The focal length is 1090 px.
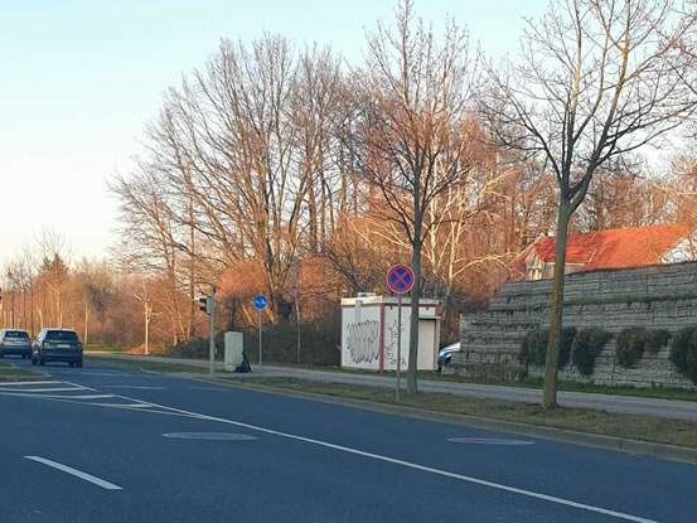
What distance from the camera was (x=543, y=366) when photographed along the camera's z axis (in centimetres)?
3116

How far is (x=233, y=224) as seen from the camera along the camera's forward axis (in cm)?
5281

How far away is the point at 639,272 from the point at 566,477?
17.8 metres

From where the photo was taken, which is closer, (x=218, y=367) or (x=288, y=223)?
(x=218, y=367)

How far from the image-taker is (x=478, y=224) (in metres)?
42.9

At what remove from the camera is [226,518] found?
26.8 feet

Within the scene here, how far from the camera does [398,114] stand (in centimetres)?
2492

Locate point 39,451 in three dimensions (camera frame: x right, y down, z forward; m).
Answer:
(-3.41, 2.10, 12.06)

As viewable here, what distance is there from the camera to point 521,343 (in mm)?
32772

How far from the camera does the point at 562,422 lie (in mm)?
17202

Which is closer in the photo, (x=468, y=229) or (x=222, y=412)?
(x=222, y=412)

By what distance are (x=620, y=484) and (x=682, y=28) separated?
830 cm

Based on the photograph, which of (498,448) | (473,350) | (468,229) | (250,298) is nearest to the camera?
(498,448)

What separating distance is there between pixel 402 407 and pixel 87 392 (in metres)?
7.98

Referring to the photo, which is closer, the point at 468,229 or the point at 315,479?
the point at 315,479

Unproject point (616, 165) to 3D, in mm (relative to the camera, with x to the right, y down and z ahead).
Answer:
(4683, -1671, 18887)

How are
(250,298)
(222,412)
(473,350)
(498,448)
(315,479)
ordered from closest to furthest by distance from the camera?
(315,479) → (498,448) → (222,412) → (473,350) → (250,298)

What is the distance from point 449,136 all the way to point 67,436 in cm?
2044

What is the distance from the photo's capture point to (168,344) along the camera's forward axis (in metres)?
65.6

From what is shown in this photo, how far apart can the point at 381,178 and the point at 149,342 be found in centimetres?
5040

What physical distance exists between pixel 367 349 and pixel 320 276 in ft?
41.4

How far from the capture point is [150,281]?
205ft

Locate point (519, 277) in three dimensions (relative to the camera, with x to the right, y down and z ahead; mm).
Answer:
(9569, 914, 60524)
